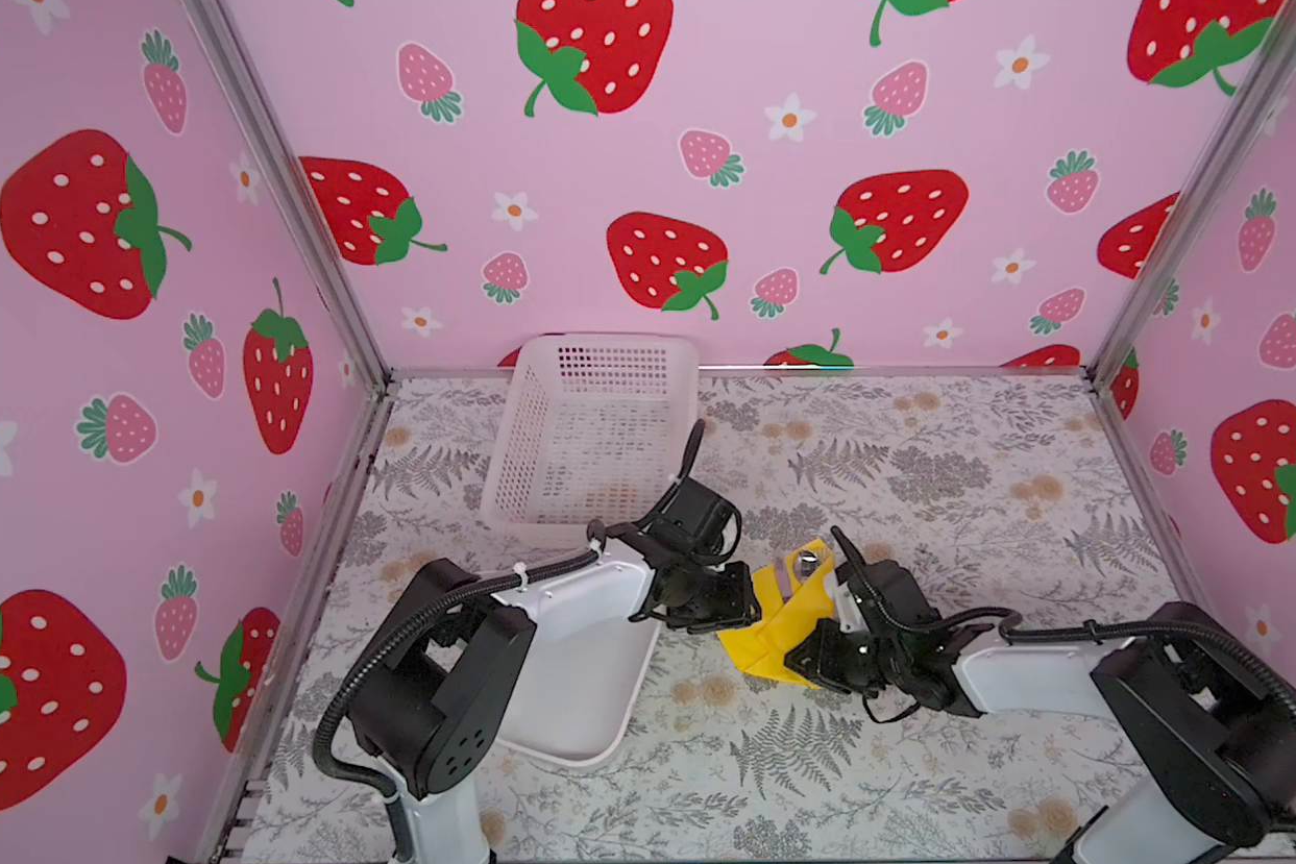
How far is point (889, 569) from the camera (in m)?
0.769
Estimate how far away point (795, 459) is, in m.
1.132
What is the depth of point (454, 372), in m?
1.274
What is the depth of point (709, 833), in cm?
80.6
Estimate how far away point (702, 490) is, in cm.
76.1
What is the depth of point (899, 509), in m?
1.078
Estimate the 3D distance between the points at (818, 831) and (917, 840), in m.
0.103
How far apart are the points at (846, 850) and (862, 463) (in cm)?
52.8
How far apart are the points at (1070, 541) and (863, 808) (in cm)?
47.3
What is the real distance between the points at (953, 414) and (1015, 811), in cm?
58.2
